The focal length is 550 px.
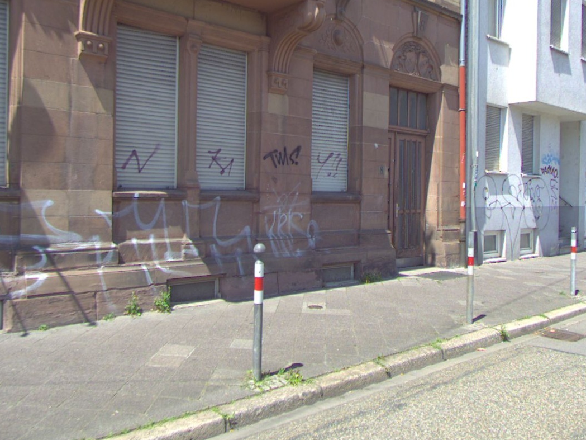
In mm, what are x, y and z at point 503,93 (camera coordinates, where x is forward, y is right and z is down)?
(12209, 4623, -2677)

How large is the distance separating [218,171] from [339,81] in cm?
287

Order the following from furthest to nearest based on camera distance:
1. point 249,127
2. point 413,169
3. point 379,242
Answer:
point 413,169 > point 379,242 > point 249,127

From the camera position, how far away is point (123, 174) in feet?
21.9

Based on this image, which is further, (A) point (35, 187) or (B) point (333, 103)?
(B) point (333, 103)

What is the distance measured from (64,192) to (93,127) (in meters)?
0.77

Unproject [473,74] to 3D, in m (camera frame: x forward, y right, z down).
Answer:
(11.38, 3.71, -2.87)

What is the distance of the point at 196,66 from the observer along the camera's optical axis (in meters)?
7.06

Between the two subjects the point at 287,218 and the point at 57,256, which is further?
the point at 287,218

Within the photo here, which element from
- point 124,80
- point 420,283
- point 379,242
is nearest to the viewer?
point 124,80

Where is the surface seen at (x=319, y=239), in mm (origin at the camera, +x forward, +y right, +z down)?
(8605, 404, 291)

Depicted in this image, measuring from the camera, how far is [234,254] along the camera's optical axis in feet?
24.5

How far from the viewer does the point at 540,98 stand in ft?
39.8

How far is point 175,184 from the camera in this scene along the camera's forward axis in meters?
7.15

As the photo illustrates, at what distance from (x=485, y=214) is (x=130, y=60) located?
814 centimetres

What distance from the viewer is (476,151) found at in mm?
11318

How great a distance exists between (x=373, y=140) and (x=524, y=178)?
5388 millimetres

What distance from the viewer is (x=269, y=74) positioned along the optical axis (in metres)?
7.75

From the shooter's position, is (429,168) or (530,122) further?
(530,122)

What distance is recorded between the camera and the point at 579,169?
602 inches

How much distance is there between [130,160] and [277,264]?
2462 millimetres

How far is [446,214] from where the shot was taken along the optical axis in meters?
10.9

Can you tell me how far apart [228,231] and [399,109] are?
452 centimetres
